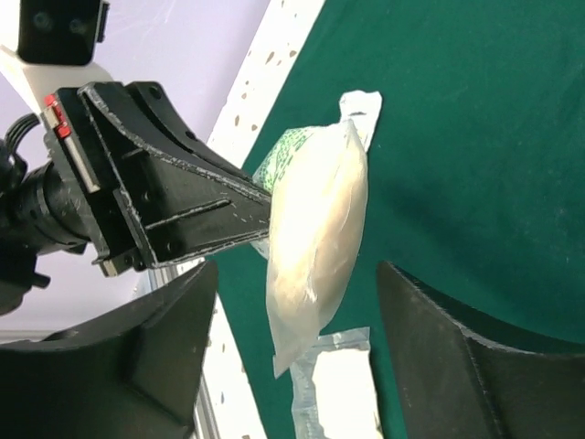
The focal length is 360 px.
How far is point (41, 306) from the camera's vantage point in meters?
0.729

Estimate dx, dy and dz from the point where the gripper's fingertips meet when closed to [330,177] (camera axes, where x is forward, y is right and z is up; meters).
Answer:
(-0.022, 0.012, 0.035)

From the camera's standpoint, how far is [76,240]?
21.7 centimetres

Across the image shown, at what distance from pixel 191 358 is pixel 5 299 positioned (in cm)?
21.5

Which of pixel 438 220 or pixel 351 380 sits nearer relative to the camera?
pixel 438 220

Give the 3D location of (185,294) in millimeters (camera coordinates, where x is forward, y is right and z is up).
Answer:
(104, -33, -20)

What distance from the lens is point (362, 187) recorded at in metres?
0.129

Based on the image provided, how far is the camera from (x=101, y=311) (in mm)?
799

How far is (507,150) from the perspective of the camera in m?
0.219

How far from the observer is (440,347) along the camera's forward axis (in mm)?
81

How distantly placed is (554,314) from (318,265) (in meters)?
0.143

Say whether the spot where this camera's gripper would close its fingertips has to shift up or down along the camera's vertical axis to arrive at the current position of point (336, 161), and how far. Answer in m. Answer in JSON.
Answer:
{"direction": "up", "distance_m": 0.041}

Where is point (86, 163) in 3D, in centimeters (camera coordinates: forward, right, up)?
(17.3, -10.3, 3.0)

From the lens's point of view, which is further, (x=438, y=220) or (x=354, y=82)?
(x=354, y=82)

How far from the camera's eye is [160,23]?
0.512 m

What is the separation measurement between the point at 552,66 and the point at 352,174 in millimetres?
169

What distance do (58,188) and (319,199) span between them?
0.161m

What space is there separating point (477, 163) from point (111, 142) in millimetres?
217

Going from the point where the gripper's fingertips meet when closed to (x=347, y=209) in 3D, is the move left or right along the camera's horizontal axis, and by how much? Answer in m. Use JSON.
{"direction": "right", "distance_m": 0.018}

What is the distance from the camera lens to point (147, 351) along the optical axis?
0.079 meters

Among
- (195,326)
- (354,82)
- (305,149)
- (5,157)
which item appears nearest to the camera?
(195,326)

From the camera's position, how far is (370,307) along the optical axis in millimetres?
279

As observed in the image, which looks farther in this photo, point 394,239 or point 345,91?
point 345,91

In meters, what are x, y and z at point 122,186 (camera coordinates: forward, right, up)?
(0.180, -0.089, 0.020)

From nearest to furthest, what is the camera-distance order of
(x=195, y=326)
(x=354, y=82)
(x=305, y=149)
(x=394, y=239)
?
(x=195, y=326) < (x=305, y=149) < (x=394, y=239) < (x=354, y=82)

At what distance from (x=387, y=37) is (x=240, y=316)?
0.332m

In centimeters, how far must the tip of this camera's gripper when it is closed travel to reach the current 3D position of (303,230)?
2.6
